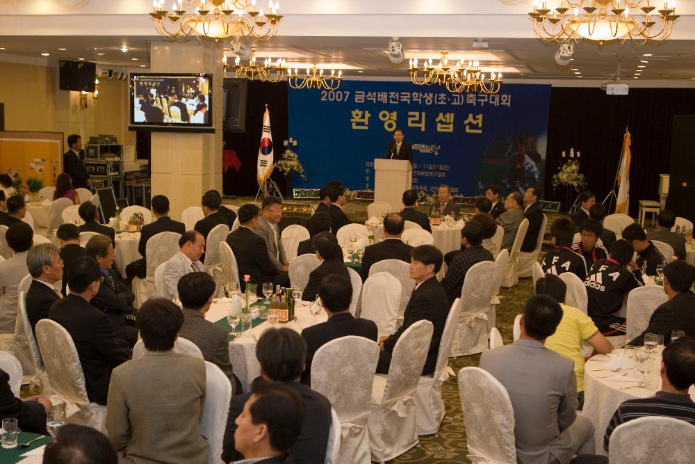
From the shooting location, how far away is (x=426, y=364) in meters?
5.77

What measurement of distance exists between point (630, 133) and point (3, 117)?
46.4 feet

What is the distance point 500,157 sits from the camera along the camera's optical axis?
21.0 meters

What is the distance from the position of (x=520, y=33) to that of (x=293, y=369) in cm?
790

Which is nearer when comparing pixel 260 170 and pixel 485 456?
pixel 485 456

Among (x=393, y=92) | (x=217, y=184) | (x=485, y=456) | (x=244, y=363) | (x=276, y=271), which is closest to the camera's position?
(x=485, y=456)

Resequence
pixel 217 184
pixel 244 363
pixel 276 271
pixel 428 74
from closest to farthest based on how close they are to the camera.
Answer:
pixel 244 363 < pixel 276 271 < pixel 217 184 < pixel 428 74

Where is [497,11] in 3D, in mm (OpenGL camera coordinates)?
(1805, 2641, -10194)

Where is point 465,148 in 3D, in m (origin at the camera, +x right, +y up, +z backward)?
(2.99, 2.10, -21.38)

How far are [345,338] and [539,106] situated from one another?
1730 cm

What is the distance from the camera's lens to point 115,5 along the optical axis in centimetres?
1154

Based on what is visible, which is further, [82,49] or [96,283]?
[82,49]

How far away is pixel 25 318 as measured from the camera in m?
5.34

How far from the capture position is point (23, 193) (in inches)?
543

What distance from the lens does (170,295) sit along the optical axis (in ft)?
21.5

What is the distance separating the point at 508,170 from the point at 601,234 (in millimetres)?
11874

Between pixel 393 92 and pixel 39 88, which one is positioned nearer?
pixel 39 88

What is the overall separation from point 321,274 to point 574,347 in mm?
2133

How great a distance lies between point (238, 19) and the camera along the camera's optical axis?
941 cm

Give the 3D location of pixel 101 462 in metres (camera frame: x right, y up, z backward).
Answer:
(-0.69, -0.64, -2.37)

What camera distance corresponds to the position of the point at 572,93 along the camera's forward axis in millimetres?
21020

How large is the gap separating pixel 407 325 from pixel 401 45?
619 centimetres

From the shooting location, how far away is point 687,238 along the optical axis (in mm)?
10680
